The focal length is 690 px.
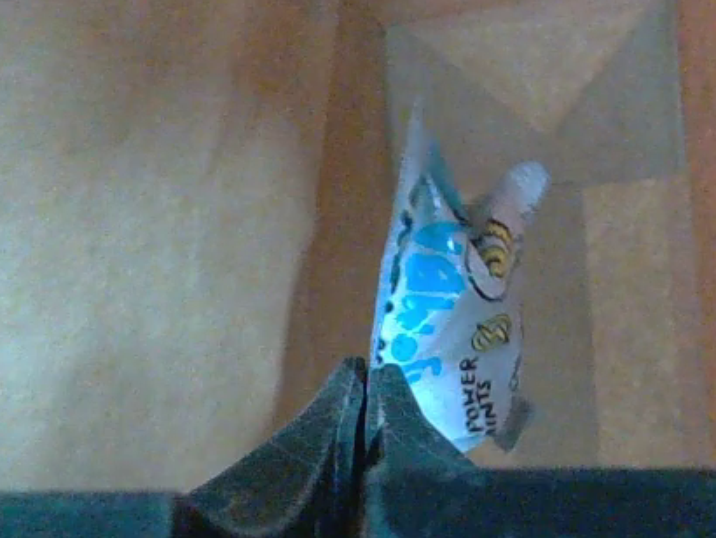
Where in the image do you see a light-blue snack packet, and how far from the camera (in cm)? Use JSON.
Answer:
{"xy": [449, 315], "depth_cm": 16.3}

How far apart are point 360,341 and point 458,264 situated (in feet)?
0.298

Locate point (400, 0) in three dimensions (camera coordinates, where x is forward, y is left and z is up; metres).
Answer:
(0.271, -0.017, 0.105)

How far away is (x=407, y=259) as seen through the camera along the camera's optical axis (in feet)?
0.528

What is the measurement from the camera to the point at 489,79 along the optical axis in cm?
30.3

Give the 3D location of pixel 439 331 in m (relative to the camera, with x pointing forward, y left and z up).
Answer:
(0.161, -0.019, -0.015)

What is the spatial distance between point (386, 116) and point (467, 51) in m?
0.063

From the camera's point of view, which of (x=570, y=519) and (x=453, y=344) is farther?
(x=453, y=344)

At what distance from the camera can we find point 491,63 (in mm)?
304

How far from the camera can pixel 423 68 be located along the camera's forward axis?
0.922 ft

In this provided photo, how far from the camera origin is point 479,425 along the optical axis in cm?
17.5

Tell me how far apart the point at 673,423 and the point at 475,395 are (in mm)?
148

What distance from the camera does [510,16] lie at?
0.306m

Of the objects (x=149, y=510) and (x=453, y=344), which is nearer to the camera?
(x=149, y=510)

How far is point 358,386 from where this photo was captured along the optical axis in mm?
126

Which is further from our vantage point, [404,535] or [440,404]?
[440,404]

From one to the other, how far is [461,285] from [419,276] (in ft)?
0.039

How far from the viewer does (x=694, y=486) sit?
33 mm
